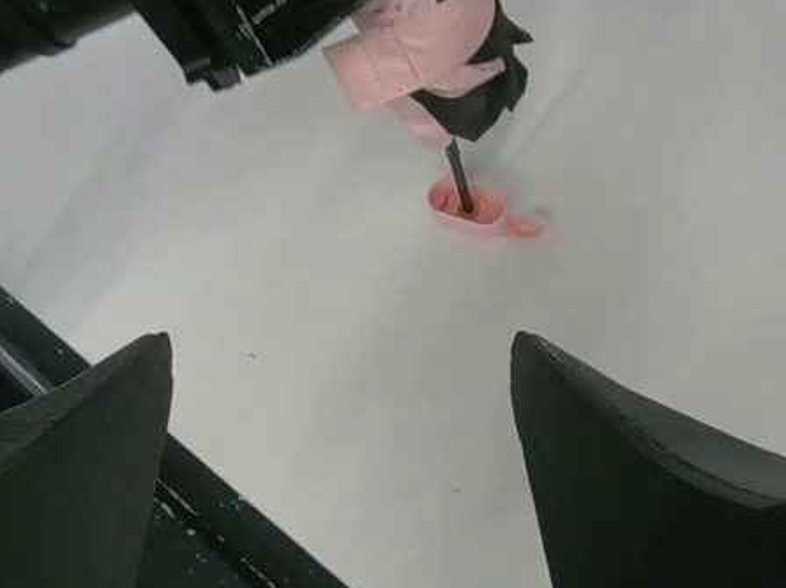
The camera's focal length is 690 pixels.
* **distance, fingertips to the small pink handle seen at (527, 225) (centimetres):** 32.7
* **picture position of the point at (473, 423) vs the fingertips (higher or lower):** lower
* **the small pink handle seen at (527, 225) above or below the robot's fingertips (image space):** above
